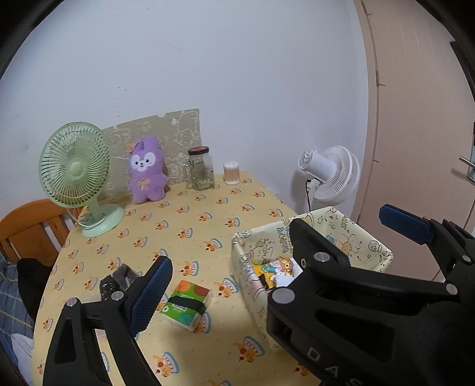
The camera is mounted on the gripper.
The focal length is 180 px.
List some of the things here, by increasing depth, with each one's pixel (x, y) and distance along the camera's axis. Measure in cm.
- green tissue pack: [188, 304]; 23.6 cm
- dark gray cloth: [124, 275]; 24.6 cm
- purple plush toy: [148, 181]; 54.5 cm
- glass mason jar: [198, 172]; 59.8 cm
- cotton swab container: [231, 170]; 63.2 cm
- white fan: [335, 171]; 71.8 cm

